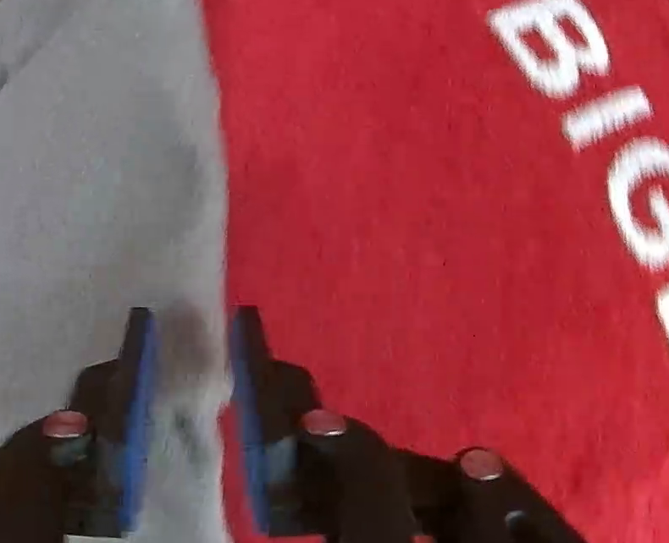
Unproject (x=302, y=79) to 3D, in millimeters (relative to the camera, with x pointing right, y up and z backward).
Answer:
(-9, 62, -160)

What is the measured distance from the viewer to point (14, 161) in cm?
17.5

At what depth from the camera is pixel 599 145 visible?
0.471ft

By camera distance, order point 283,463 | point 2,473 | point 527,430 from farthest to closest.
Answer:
point 527,430
point 283,463
point 2,473

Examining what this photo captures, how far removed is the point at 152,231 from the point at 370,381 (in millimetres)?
82

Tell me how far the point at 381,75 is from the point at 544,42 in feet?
0.184

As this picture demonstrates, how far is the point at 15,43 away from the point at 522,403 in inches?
9.45

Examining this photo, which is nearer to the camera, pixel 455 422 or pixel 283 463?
pixel 283 463

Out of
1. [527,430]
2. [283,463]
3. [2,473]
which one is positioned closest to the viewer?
[2,473]

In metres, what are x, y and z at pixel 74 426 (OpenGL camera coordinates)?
(-0.041, -0.027, -0.075)

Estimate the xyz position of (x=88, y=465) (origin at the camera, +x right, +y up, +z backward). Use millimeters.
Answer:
(-37, -33, -74)

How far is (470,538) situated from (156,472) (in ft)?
0.395

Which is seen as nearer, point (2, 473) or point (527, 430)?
point (2, 473)

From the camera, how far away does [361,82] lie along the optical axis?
0.514 ft

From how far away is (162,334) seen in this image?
0.154 meters

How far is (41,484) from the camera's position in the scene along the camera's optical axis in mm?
62

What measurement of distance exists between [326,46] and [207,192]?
0.062 meters

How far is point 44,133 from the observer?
16.9 centimetres

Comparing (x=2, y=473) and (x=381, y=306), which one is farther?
(x=381, y=306)

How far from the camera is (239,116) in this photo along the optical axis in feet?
0.541

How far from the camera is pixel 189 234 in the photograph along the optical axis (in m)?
0.151

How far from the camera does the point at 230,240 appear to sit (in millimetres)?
165

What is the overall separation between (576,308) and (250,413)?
10.3 centimetres
